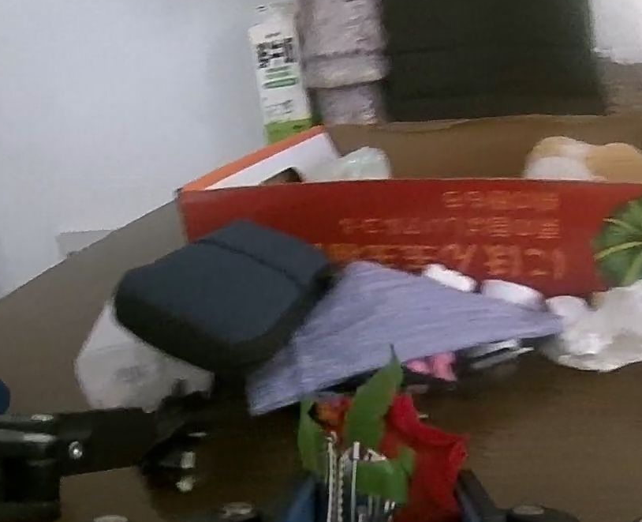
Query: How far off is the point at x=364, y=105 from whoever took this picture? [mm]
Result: 805 millimeters.
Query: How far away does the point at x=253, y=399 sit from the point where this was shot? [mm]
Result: 238 millimeters.
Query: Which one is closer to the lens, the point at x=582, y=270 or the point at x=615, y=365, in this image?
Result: The point at x=615, y=365.
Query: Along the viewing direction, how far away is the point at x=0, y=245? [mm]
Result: 1584 millimeters.
